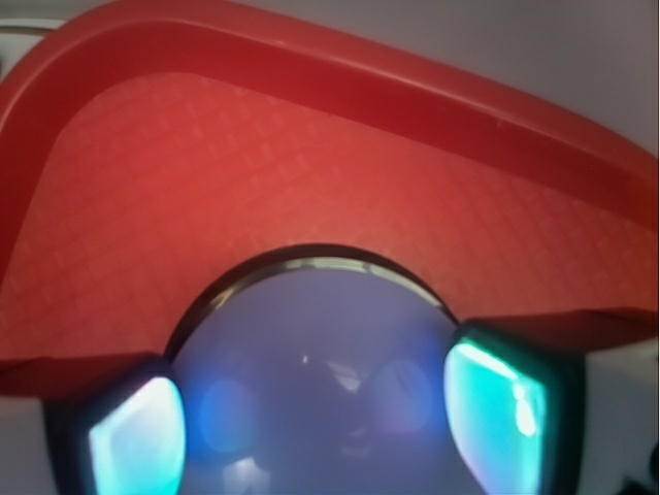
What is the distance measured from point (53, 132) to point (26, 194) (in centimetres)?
2.1

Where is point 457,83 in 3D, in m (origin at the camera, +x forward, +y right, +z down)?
(0.096, 0.042, -0.049)

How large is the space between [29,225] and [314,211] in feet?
0.283

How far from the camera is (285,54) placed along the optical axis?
9.5cm

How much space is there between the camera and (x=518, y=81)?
0.364ft

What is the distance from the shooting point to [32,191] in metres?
0.097

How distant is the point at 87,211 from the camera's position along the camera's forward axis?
0.098m

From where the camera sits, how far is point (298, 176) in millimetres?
102

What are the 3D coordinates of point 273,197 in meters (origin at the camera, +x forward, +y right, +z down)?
(0.101, -0.012, -0.016)

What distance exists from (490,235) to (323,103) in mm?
65

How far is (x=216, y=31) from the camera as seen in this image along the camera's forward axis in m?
0.094

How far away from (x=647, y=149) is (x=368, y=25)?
111mm

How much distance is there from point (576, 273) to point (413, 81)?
0.259 ft

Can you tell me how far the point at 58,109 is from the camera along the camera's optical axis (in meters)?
0.096

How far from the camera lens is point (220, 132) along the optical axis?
103 millimetres

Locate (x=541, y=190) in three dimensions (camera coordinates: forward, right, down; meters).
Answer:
(0.106, 0.074, -0.020)

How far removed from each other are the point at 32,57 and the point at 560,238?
0.170 meters

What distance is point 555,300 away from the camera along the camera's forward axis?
10.2cm
